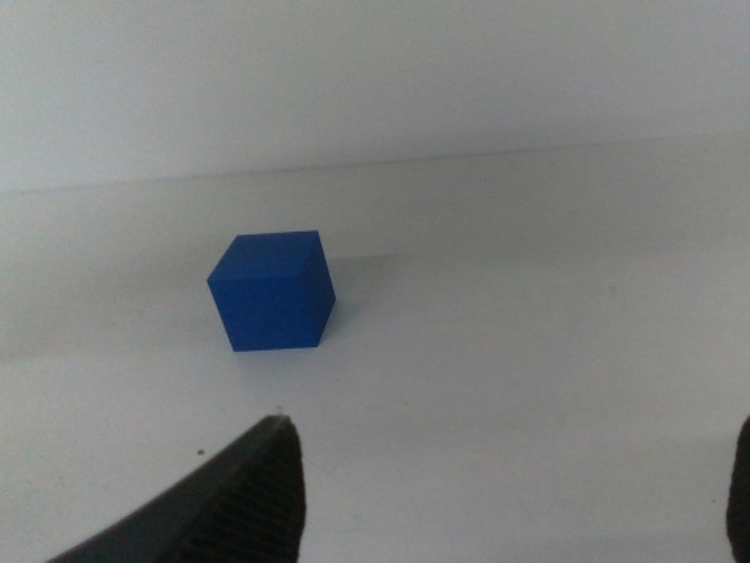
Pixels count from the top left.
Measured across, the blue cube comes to 72 mm.
